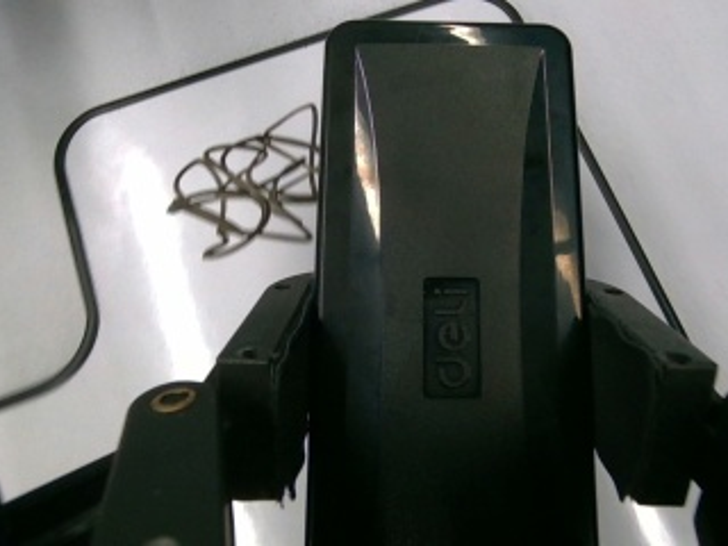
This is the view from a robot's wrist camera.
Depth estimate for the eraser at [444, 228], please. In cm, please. 7.8
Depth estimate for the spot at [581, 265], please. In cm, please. 7.8
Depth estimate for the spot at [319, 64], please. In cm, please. 16.8
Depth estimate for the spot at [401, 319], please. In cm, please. 7.7
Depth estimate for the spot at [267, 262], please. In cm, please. 15.3
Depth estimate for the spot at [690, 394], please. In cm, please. 5.9
